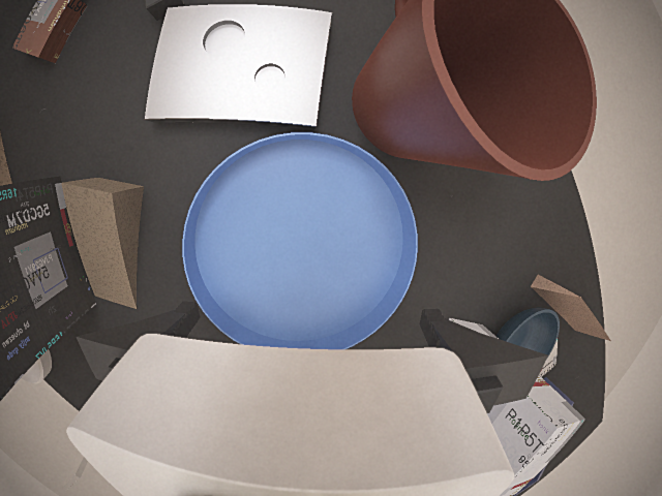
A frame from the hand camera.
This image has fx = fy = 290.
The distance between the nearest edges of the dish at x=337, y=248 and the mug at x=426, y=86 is 0.9 centimeters.
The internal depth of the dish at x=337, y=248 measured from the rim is 2.0 centimeters.
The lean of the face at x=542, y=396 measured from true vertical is 0 deg.
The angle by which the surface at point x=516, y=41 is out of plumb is 3 deg.
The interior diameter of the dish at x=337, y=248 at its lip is 14.5 centimeters.
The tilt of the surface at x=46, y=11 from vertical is 90 deg.
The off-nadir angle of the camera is 19 deg.
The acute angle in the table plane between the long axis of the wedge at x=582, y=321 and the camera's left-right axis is 32 deg.
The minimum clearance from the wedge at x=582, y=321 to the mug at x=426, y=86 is 16.6 centimeters.
